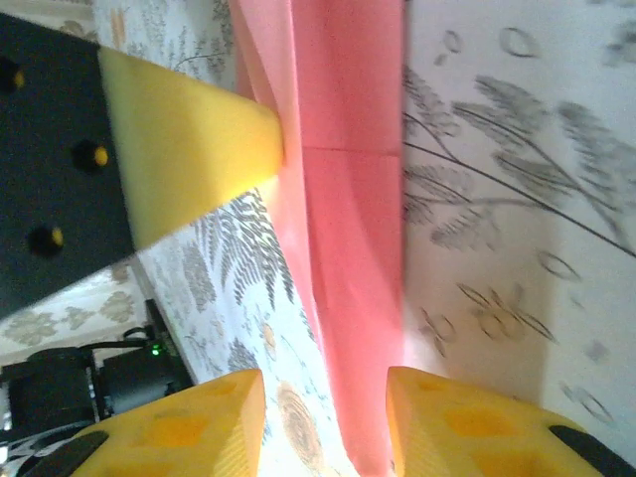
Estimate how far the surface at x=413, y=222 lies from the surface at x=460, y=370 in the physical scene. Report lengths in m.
0.035 m
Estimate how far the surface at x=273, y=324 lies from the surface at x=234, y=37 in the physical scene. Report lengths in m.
0.119 m
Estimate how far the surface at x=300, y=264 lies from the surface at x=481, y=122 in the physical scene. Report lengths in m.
0.073 m
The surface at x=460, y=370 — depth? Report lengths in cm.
8.6 cm
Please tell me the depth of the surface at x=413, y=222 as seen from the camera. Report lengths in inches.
3.5 in
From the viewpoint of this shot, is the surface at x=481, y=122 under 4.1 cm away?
No
